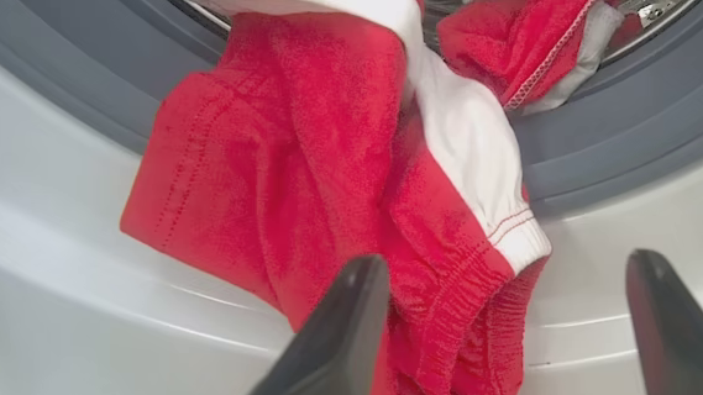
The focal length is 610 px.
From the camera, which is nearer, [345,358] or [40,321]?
[345,358]

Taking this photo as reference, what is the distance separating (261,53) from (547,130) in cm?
11.6

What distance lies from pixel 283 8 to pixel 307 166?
5.5 cm

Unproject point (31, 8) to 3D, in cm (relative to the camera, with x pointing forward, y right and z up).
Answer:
(22.7, -10.5, 6.4)

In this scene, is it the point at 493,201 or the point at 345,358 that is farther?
the point at 493,201

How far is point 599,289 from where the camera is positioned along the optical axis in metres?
0.25

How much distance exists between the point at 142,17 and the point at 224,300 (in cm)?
13.1

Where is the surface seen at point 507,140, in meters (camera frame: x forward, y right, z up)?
(0.205, 0.054, 0.020)

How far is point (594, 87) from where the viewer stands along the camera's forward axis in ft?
0.80

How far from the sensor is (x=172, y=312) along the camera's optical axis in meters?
0.31

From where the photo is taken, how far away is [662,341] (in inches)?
2.92

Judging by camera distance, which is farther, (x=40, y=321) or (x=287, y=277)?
(x=40, y=321)

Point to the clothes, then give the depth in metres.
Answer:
[356, 185], 0.200 metres

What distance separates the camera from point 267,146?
222 mm

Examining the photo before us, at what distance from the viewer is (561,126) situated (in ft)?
0.78

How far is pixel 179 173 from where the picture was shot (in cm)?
23.3

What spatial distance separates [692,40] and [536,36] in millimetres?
61

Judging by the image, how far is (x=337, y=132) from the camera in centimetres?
20.4
